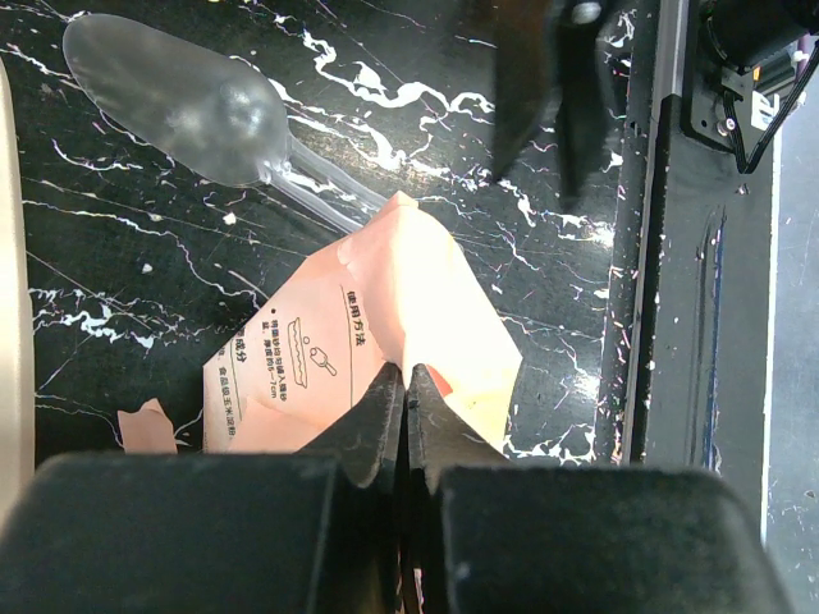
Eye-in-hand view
- How far should the end effector advance along its axis to be level with the bag at (410,280)?
- 12 millimetres
